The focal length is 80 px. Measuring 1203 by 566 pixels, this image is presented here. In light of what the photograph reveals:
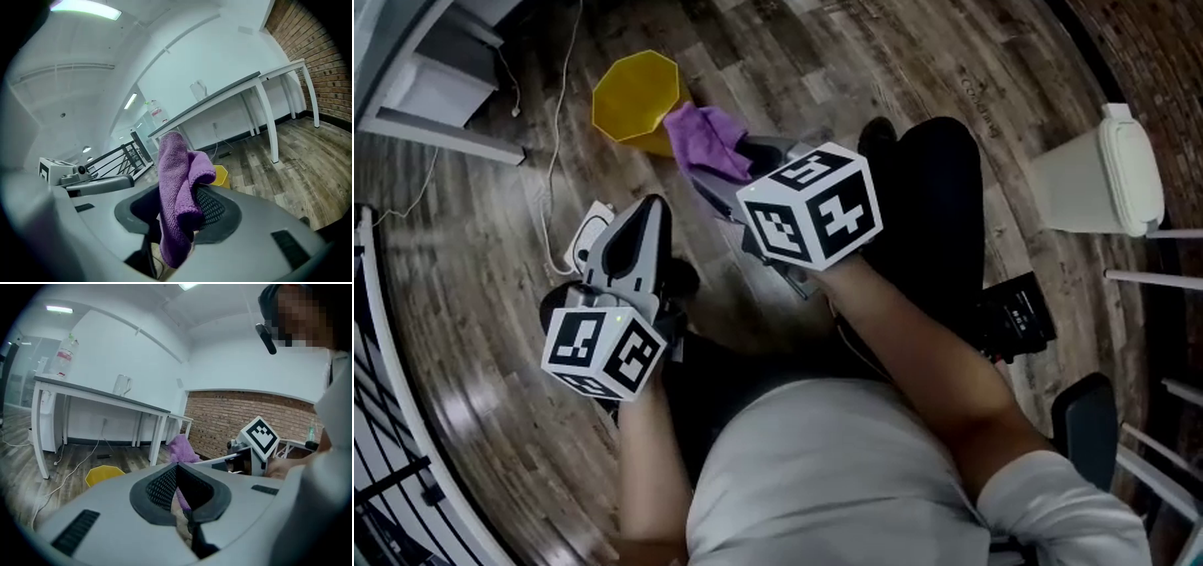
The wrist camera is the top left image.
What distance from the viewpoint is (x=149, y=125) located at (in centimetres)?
281.9

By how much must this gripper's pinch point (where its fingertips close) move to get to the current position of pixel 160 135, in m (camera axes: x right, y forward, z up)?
(-0.184, 0.794, 0.130)

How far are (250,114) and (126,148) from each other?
3081 mm

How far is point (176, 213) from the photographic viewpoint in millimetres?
68

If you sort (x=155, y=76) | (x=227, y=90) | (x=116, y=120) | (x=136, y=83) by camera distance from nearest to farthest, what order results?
(x=227, y=90) < (x=155, y=76) < (x=136, y=83) < (x=116, y=120)

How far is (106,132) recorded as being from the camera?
302.2 cm

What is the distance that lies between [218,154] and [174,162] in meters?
1.297

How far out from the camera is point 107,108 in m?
2.272

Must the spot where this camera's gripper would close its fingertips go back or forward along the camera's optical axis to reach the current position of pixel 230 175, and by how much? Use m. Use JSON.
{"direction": "forward", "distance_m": 0.616}

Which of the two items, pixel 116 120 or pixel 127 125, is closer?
pixel 116 120

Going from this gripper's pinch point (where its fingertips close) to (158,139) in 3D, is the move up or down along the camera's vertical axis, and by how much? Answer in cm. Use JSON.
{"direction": "up", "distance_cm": 9.2}

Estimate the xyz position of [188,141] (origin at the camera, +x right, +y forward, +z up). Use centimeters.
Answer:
(20.0, 162.2, 1.8)

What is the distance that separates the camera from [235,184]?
1.937 feet

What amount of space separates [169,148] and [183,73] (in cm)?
160.9

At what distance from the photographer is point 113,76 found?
5.566ft

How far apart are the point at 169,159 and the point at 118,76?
2.972 meters

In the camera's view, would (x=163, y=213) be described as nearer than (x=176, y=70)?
Yes

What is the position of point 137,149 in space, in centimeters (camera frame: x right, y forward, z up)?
(-131.9, 250.9, -21.8)

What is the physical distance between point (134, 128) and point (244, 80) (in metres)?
3.592

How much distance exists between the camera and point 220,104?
1.141 metres

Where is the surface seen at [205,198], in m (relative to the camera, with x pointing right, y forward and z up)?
(0.026, 0.068, -0.054)

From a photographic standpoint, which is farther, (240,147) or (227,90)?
(240,147)

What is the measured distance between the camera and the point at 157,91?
1509 mm

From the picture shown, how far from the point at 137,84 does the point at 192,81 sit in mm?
1322

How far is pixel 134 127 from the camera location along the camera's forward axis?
3.178 meters

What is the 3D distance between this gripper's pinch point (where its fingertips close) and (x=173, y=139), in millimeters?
57

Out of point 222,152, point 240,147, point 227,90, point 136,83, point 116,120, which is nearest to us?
point 227,90
